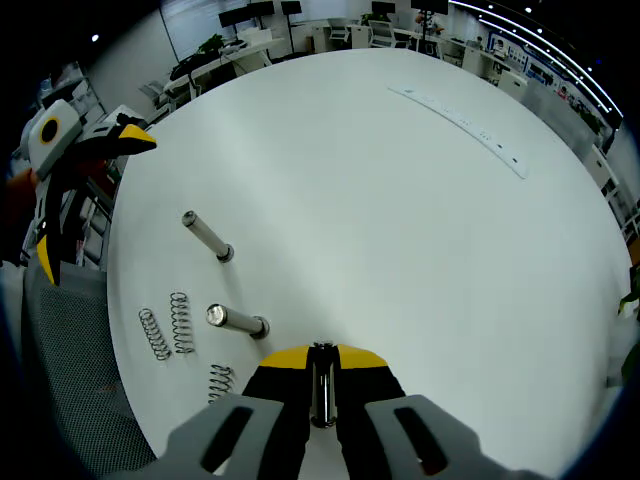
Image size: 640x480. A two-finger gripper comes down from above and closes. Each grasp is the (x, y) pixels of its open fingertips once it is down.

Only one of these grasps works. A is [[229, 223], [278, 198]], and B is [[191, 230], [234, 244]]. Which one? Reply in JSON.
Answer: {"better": "B", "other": "misses"}

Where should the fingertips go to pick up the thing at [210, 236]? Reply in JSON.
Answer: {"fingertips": [[195, 254], [223, 222]]}

